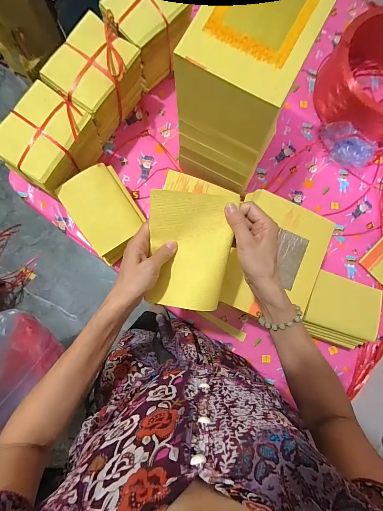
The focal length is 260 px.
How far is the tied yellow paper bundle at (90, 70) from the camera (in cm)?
58.0
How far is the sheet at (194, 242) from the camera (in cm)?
36.9
